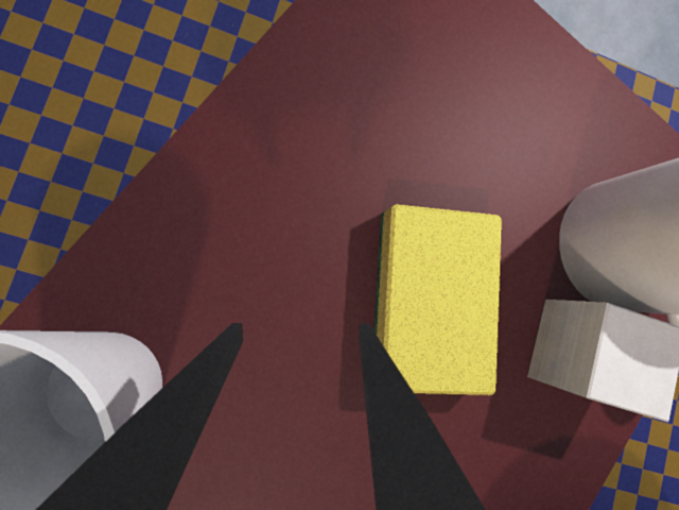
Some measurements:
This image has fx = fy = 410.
1. Figure out whether the sponge located at (x=439, y=298) lies left or right of the hand.
a) left
b) right
b)
2. Is the cube located at (x=608, y=355) leftwards compared to the claw?
a) No
b) Yes
a)
3. In the gripper's frame, what is the left/right and up/down move toward the cup located at (x=58, y=409)?
a) right by 13.5 centimeters, then down by 7.3 centimeters
b) left by 13.5 centimeters, then up by 7.3 centimeters
c) left by 13.5 centimeters, then down by 7.3 centimeters
d) right by 13.5 centimeters, then up by 7.3 centimeters
c)
